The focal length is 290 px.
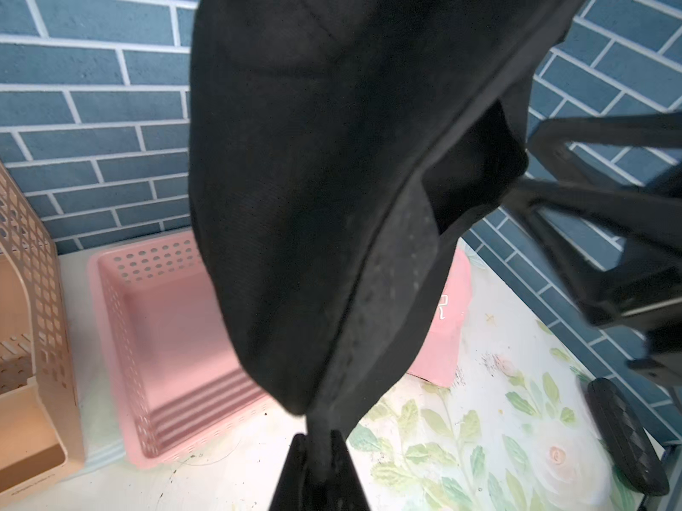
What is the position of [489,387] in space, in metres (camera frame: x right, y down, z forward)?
(0.247, 0.209, 0.491)

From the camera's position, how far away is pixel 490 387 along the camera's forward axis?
491mm

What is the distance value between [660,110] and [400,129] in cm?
64.9

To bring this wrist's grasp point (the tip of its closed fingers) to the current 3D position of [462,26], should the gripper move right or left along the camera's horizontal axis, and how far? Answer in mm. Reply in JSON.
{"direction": "right", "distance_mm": 31}

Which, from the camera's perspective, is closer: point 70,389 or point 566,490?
point 70,389

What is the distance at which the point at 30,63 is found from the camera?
281 mm

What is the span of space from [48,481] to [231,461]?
17.3 cm

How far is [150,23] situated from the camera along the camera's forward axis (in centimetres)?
31.3

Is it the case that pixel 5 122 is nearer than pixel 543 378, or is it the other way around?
pixel 5 122

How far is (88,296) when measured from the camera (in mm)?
382

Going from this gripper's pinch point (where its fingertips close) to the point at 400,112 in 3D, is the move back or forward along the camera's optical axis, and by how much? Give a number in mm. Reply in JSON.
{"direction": "back", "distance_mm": 26}

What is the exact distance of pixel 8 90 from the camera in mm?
284

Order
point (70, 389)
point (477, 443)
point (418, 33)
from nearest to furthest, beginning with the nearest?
point (418, 33) < point (70, 389) < point (477, 443)

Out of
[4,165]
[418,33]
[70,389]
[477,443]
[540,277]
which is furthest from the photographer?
[540,277]

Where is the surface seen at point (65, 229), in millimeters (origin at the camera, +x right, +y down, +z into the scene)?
(-424, -38, 409)

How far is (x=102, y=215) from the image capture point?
0.428m

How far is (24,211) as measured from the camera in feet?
1.122

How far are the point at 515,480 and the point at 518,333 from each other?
10.21 inches

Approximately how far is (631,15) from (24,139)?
0.847 m

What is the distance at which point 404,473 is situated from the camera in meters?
0.366

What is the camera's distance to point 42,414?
0.262 meters

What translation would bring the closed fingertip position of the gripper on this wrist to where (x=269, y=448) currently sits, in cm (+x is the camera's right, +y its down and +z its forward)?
(-8.2, 16.7, 24.3)

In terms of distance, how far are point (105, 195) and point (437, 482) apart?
0.609m

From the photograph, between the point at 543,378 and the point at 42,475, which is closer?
the point at 42,475

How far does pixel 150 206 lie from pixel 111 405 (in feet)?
0.961

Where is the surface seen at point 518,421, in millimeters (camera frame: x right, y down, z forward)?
(281, 250, 469)

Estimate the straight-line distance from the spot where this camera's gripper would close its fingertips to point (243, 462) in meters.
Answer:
0.306
